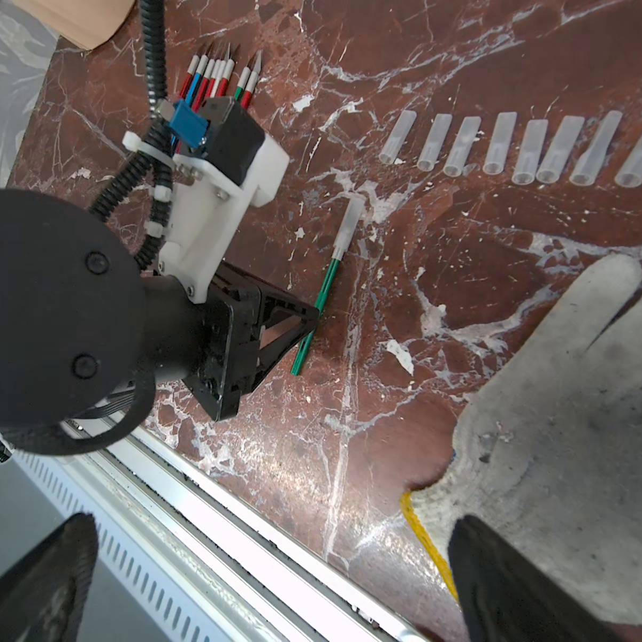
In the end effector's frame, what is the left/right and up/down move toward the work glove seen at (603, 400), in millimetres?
The gripper should go 186 millimetres to the right and 38 millimetres down.
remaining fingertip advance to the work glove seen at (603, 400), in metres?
Still 0.101 metres.
